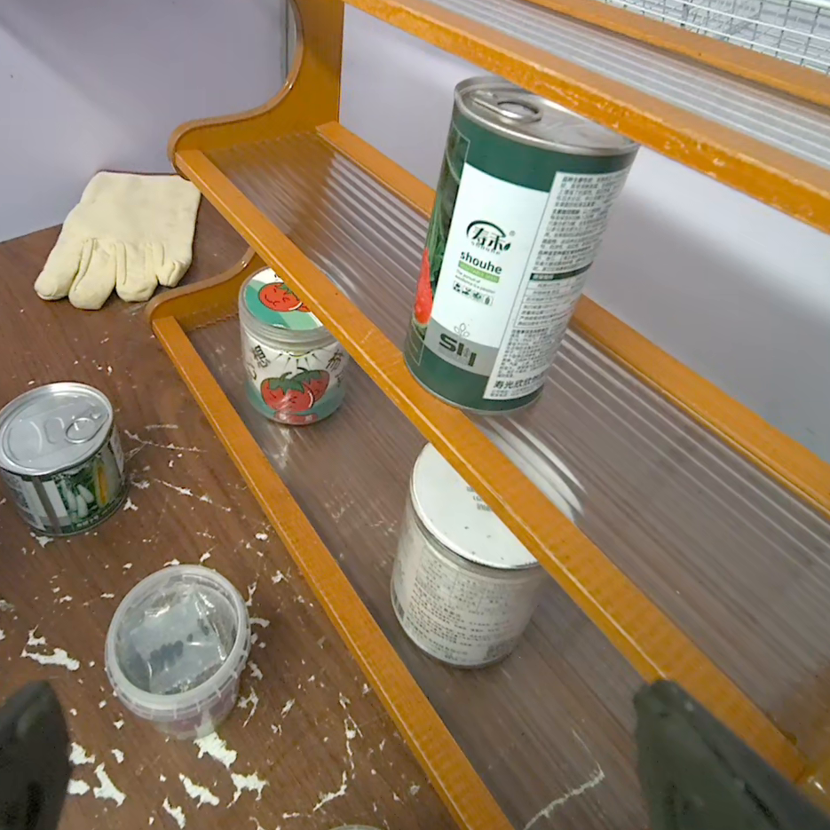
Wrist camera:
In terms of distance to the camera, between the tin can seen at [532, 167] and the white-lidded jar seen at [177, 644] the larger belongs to the white-lidded jar.
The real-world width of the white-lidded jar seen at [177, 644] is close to 7.0cm.
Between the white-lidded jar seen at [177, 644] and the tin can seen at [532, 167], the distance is 25.9cm.
